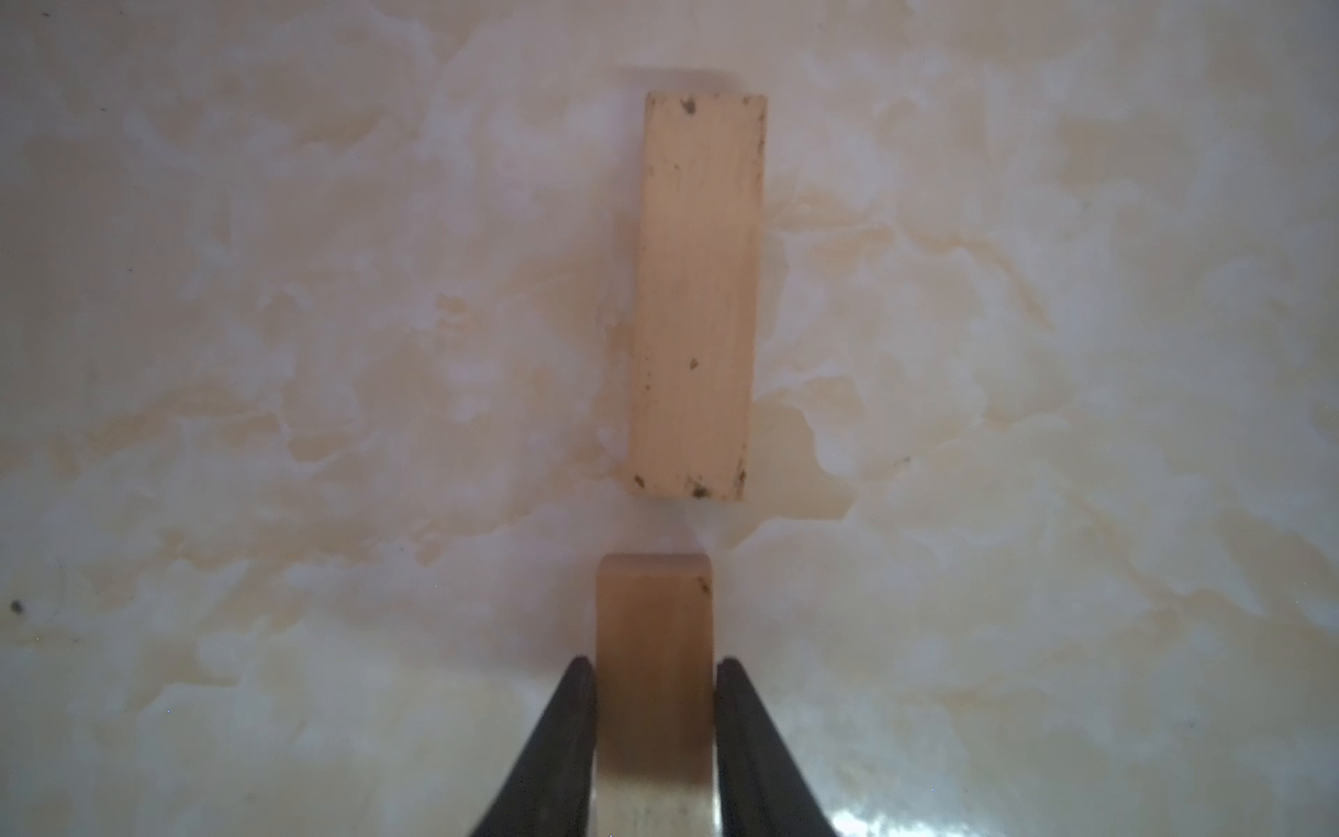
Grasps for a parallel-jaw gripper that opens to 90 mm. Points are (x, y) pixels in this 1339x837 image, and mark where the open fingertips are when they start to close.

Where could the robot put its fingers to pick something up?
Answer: [[589, 306], [802, 318]]

